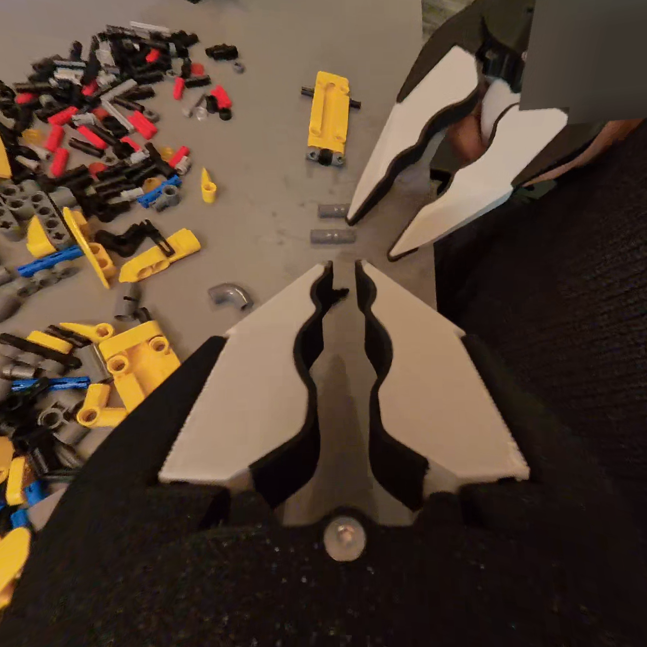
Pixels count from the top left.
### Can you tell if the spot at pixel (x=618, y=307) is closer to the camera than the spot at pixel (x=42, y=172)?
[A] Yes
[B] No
A

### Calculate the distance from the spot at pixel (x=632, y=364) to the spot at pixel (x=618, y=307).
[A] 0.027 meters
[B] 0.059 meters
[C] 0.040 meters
A

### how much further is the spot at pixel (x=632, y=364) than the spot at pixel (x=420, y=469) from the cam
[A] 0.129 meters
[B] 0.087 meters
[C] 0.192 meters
B

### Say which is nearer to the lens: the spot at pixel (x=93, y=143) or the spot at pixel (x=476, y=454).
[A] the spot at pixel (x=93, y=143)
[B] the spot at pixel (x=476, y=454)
B

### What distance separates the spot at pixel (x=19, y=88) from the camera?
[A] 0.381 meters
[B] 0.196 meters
B

